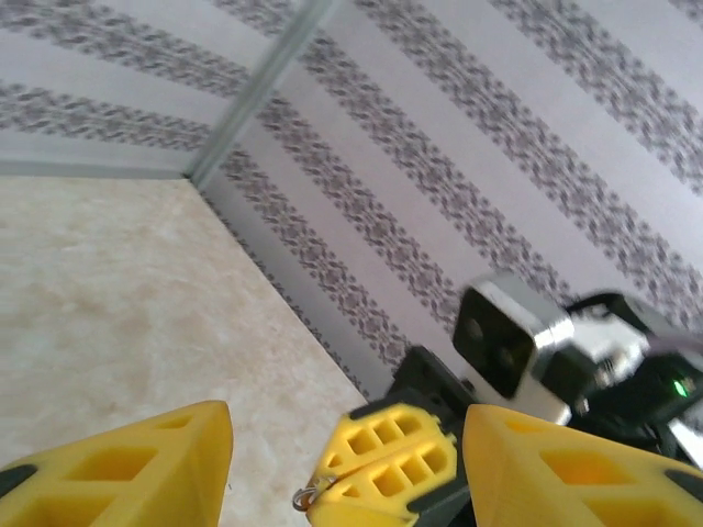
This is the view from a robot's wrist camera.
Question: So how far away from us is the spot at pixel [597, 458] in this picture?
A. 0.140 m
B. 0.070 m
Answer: B

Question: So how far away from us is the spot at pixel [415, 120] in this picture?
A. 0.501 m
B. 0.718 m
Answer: B

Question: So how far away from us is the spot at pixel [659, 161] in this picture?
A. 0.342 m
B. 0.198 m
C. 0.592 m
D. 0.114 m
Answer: C

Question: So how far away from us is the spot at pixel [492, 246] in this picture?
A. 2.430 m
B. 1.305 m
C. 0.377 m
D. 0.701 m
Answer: D

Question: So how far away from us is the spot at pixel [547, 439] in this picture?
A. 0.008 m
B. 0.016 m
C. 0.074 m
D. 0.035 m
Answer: C

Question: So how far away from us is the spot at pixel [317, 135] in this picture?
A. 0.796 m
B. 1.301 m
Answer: A

